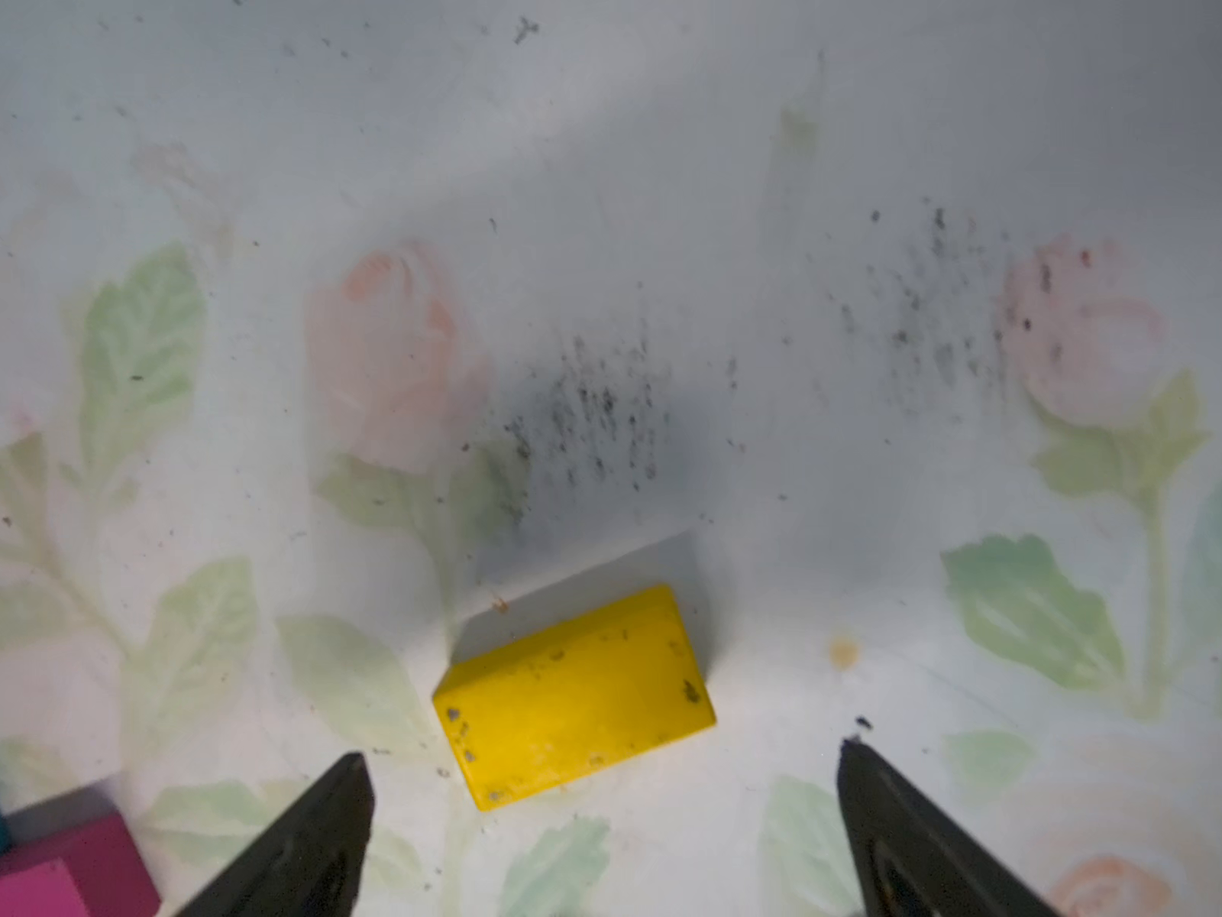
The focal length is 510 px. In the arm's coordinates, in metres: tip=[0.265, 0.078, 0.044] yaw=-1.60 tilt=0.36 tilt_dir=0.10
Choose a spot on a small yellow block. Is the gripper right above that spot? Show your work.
Small yellow block: at (573, 699)
Where the gripper would land: (595, 702)
Offset right in the picture ≈ -0.005 m
Offset up in the picture ≈ 0.000 m
Picture right, in the arm's axes = (cos(yaw), sin(yaw)) = (cos(-1.60), sin(-1.60)) = (-0.029, -1.000)
Picture up, in the arm's axes = (-sin(yaw), cos(yaw)) = (1.000, -0.029)
Move = offset right × picture right + offset up × picture up = -0.005 × (-0.029, -1.000) + 0.000 × (1.000, -0.029) = (0.000, 0.005) m
New position = tip + move = (0.265, 0.078) + (0.000, 0.005) = (0.265, 0.083) m
Distance to move = √(0.000² + 0.005²) = 0.005 m
Lined up (within 0.02 m)? 0.005 < 0.02, so yes
